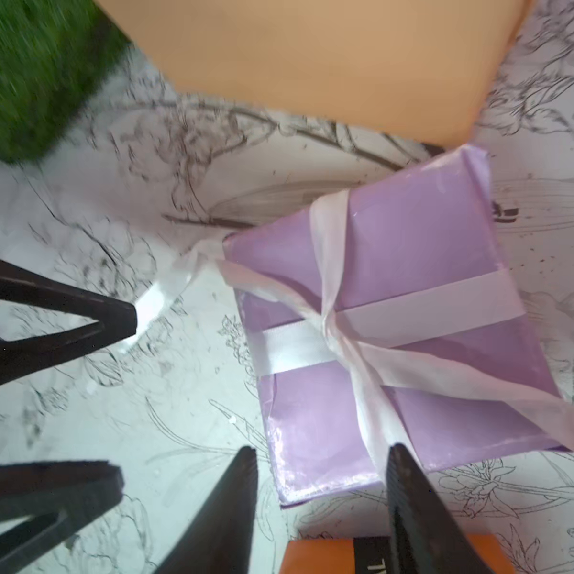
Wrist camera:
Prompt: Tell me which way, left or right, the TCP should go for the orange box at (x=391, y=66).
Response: Right.

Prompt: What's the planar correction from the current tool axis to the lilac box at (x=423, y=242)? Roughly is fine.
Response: 48 millimeters right, then 34 millimeters up.

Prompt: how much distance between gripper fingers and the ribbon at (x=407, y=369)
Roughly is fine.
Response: 69 millimeters.

